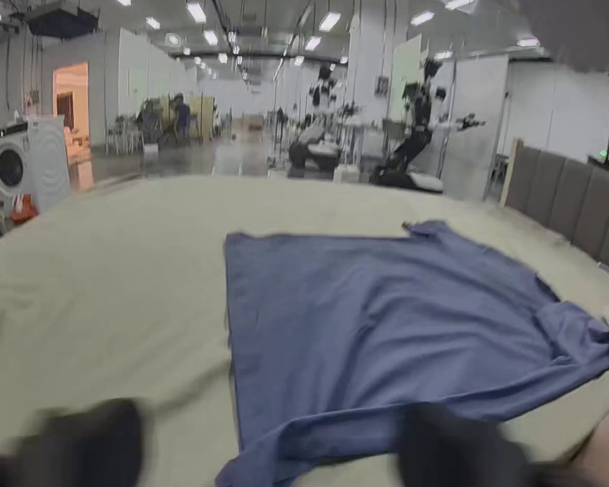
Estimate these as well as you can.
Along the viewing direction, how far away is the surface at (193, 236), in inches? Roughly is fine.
22 inches or so.
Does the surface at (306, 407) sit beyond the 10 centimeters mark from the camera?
Yes
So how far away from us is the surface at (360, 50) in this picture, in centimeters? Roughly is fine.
Looks like 552 centimeters.
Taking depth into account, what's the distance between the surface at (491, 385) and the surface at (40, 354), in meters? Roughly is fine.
Approximately 0.50 meters.
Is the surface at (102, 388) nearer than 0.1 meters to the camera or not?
No
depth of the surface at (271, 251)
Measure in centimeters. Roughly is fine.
52 centimeters, roughly.
